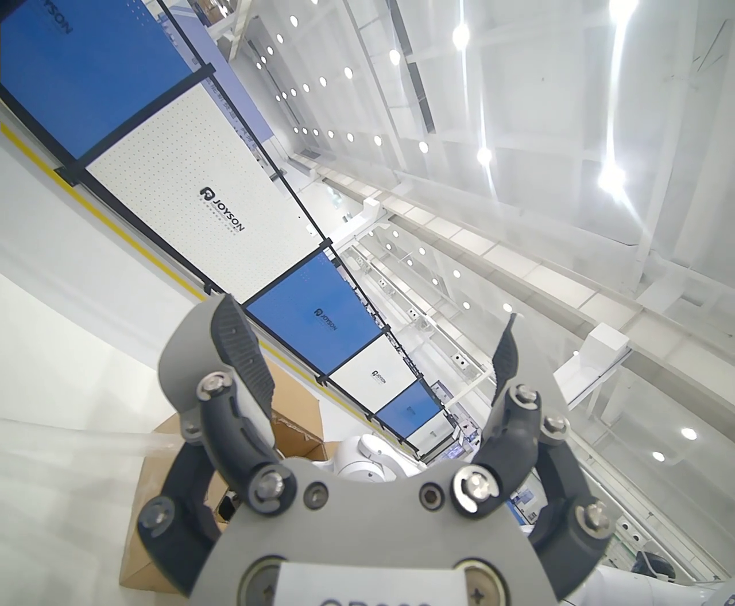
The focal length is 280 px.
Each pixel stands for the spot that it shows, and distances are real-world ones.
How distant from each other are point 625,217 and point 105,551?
10398 mm

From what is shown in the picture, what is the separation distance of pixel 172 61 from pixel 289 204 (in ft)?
3.70

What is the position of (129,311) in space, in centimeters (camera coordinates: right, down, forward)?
(-134.7, 4.9, 143.8)

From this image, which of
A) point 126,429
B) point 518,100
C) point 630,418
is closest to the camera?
point 126,429

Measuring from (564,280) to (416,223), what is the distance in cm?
640.0

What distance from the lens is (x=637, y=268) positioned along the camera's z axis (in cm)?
759.1

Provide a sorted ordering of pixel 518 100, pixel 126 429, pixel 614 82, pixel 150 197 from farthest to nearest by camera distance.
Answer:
1. pixel 518 100
2. pixel 614 82
3. pixel 150 197
4. pixel 126 429

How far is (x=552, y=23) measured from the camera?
578.5 cm

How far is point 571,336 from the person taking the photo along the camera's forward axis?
8.41m

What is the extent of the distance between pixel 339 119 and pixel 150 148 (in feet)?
47.14

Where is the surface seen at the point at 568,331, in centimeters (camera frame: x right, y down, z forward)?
(602.4, 91.3, 843.3)

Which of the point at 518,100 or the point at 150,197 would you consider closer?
the point at 150,197

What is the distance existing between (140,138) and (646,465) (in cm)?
1528.6

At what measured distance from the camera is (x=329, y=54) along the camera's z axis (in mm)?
11322

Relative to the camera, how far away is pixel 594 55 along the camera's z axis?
561.1 centimetres

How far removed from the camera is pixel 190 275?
2.32m

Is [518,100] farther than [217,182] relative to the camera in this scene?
Yes

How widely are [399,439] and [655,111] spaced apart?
904.4 centimetres

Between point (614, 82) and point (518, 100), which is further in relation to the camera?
point (518, 100)

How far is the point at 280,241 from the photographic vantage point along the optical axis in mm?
2464

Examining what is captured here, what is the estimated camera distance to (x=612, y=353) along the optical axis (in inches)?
263.35

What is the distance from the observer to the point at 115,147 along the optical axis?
162.5 centimetres

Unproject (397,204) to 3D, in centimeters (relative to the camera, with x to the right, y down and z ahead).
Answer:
(106.5, -484.2, 1336.7)
